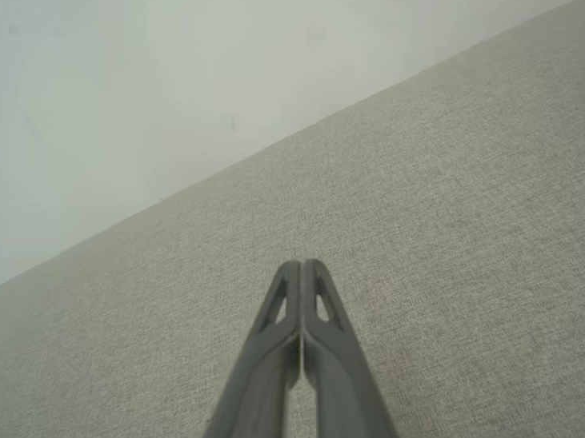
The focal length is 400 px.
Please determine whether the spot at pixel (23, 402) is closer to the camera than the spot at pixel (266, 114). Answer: Yes
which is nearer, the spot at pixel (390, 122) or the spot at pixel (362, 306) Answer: The spot at pixel (362, 306)
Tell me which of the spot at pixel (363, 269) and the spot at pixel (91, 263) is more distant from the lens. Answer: The spot at pixel (91, 263)
